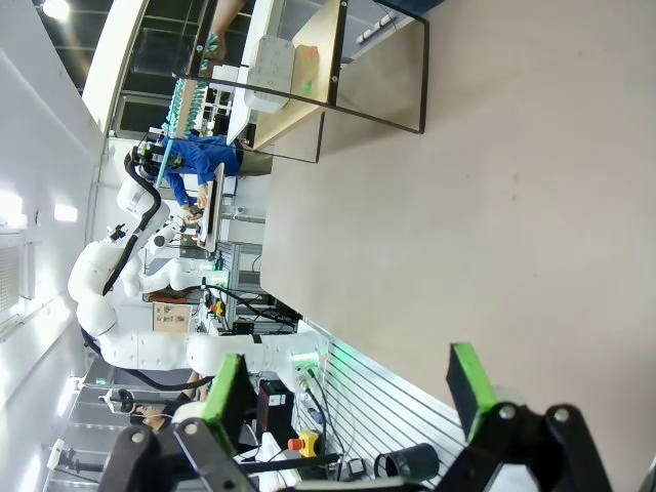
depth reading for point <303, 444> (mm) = 1020
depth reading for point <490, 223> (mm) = 400
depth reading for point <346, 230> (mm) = 721
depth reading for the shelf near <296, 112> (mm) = 561
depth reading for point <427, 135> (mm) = 512
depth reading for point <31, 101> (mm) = 2268
